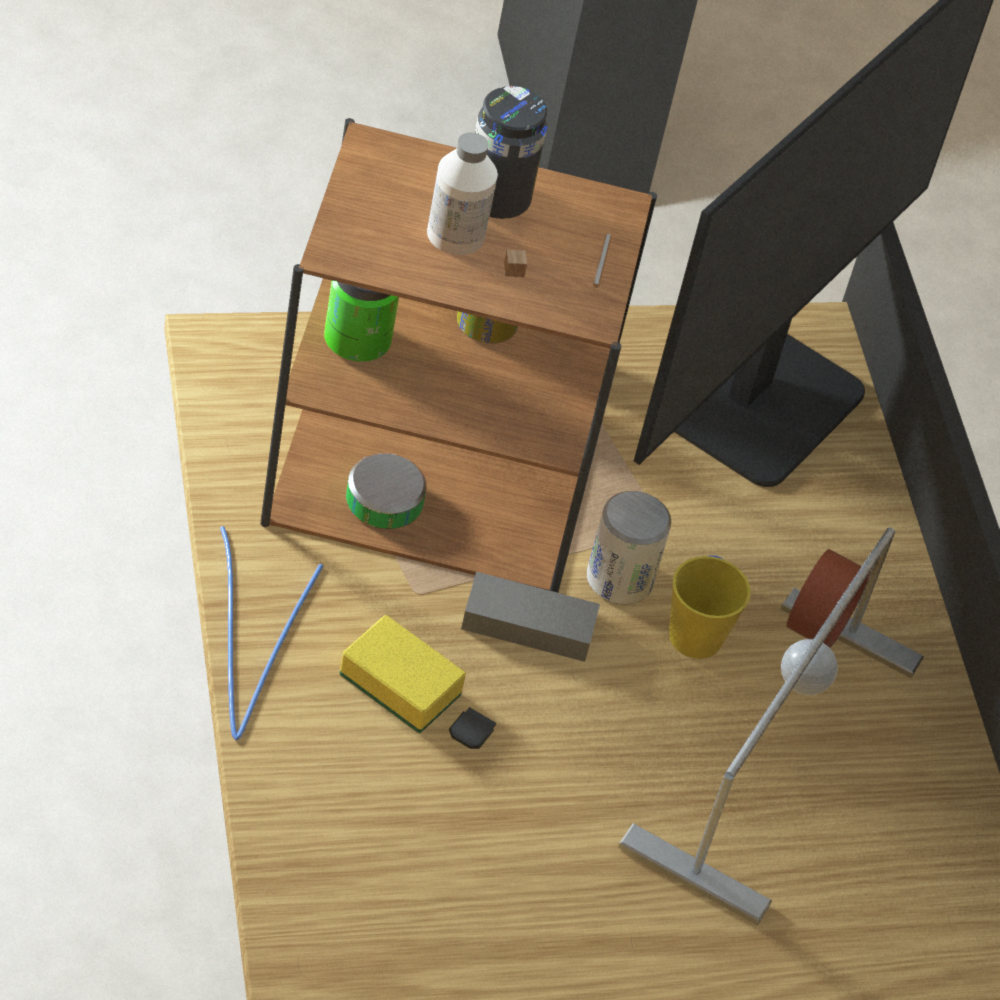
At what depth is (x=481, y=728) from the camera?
3023mm

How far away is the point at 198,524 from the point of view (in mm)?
3154

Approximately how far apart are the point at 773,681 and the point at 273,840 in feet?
1.900

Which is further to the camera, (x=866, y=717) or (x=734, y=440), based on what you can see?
(x=734, y=440)

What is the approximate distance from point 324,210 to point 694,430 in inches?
23.79

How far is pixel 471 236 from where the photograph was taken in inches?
114.17

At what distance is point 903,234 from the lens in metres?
4.682

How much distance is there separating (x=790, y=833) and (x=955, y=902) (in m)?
0.180

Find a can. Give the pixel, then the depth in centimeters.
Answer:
[386, 491], 316.7 centimeters

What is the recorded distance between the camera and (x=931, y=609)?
3227 mm

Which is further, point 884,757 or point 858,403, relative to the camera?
point 858,403

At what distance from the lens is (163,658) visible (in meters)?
3.930

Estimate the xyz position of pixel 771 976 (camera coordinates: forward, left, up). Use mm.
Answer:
(2889, -267, -469)

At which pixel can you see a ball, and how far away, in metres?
[814, 671], 2.943 metres

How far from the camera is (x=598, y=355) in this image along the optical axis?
10.250ft

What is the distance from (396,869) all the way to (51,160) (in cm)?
192.5

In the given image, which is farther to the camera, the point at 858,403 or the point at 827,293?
the point at 827,293

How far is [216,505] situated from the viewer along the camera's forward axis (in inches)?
125.00

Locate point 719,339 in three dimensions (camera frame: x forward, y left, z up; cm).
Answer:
(309.1, -23.1, 16.9)
